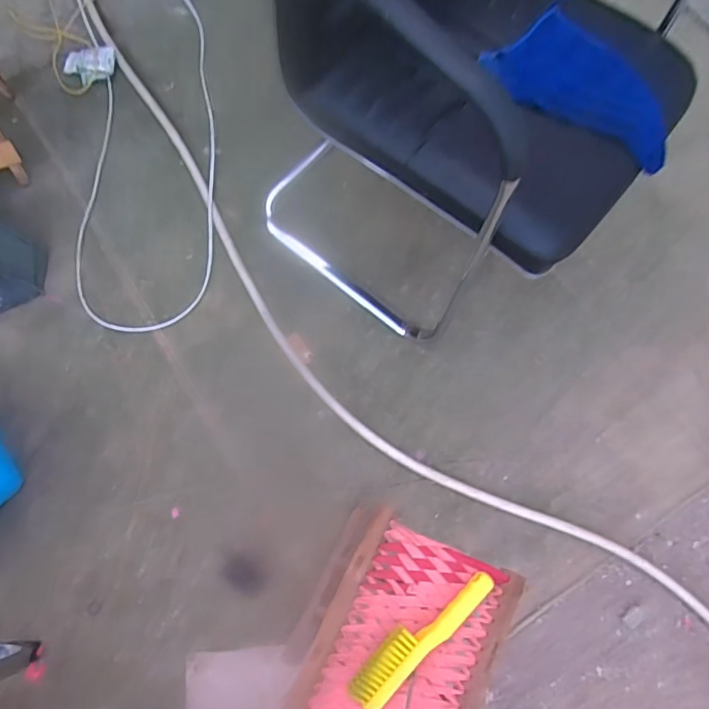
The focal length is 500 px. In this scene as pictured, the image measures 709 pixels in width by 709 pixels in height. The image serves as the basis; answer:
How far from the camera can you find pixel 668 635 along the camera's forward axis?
96.6cm

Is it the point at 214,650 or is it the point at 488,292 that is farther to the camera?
the point at 488,292

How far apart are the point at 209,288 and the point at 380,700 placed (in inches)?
34.35

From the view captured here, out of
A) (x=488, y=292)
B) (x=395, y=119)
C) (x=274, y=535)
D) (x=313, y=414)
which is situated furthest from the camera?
(x=488, y=292)

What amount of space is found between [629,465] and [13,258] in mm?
1374

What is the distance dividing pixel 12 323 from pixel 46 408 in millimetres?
209

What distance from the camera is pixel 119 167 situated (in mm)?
1220

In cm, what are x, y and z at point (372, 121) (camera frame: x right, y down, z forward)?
(2.4, -36.2, 82.5)

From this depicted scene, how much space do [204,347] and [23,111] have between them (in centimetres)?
79.2

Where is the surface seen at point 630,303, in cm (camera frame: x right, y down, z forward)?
(63.2, -11.0, 120.7)

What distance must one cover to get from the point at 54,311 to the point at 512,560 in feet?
3.633

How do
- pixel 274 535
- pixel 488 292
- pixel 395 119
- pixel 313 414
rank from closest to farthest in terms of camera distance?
pixel 395 119 → pixel 274 535 → pixel 313 414 → pixel 488 292

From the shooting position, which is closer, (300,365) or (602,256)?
(300,365)

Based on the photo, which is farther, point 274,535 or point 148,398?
point 148,398

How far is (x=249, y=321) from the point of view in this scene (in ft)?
3.647

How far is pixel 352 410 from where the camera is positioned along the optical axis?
43.81 inches

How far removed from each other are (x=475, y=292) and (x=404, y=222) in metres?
0.227

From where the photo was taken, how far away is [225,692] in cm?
85.9

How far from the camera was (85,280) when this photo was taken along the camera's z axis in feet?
3.707

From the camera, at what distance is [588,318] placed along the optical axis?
1189 millimetres

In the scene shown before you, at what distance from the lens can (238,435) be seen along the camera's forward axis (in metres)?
1.023

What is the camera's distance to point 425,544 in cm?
71.9

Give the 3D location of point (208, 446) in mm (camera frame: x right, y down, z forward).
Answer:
(-305, 193, 1011)
